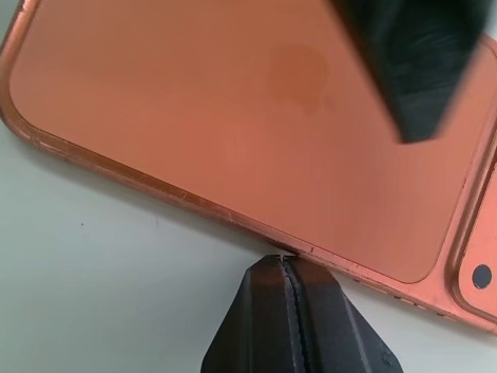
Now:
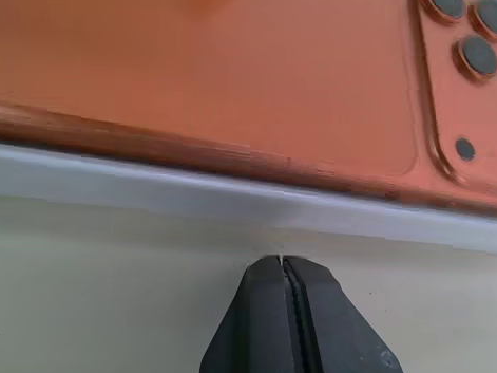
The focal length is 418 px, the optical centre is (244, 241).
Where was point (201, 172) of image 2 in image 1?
moved
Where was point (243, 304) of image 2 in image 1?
on the gripper
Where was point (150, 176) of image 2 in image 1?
moved
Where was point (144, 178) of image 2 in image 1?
moved
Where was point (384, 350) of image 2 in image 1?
on the gripper
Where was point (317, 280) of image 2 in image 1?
on the gripper
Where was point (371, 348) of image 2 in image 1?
on the gripper
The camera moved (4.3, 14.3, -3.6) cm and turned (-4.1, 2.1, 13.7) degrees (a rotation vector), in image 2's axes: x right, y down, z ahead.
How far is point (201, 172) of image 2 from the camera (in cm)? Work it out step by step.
Same point in image 1: it moved, so can't triangulate
Depth ≈ 8.8 cm
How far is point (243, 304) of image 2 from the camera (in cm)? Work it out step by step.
Same point in image 1: it moves with the camera, so can't triangulate
Depth ≈ 7.2 cm
